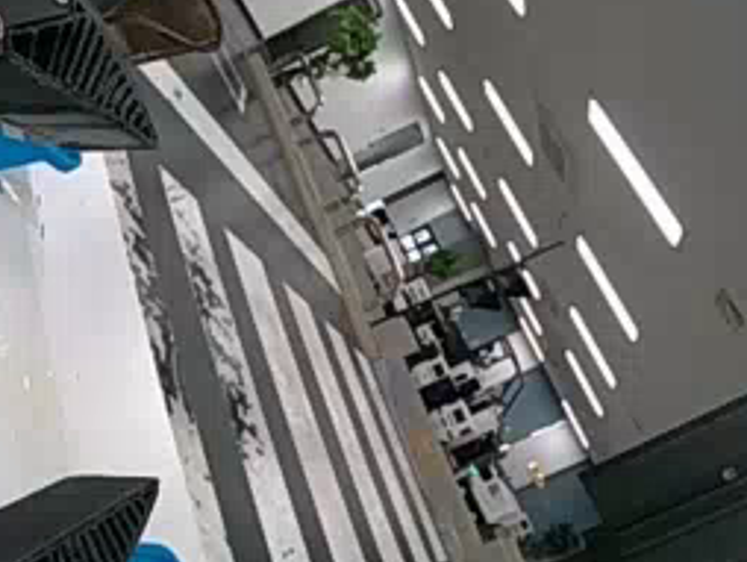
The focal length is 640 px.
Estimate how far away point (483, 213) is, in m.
6.71
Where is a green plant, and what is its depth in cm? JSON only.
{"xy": [354, 39], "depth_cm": 640.9}
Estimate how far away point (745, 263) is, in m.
3.68
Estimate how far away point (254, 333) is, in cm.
360.6
